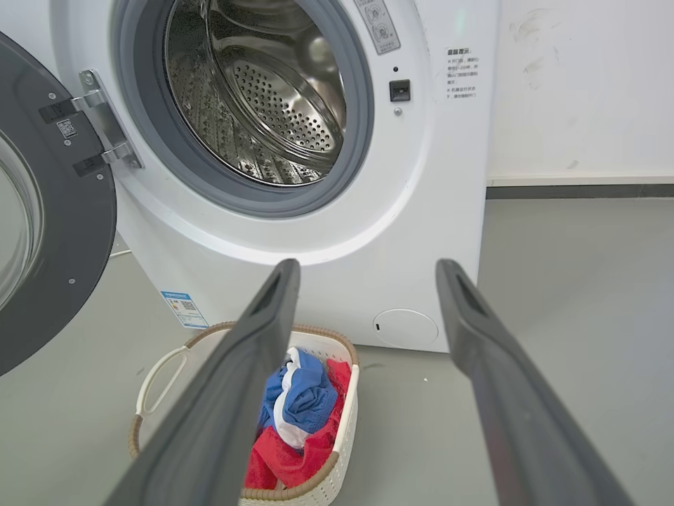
In the real scene, point (404, 120) and point (612, 138) are separated by 78.2 cm, point to point.
Measured point to point, point (398, 372) and point (588, 77) are 81.5 cm apart.
The distance between the lens and point (295, 101) is 80.1 cm.
Point (49, 318) and point (295, 101) sit about 61.5 cm from each other.
From the viewpoint of this photo, point (60, 282) is 49.0 cm away.
From where the picture was taken, point (398, 372) is about 64.4 cm away.
Of point (612, 138) and point (404, 120), the lower depth value goes to point (404, 120).
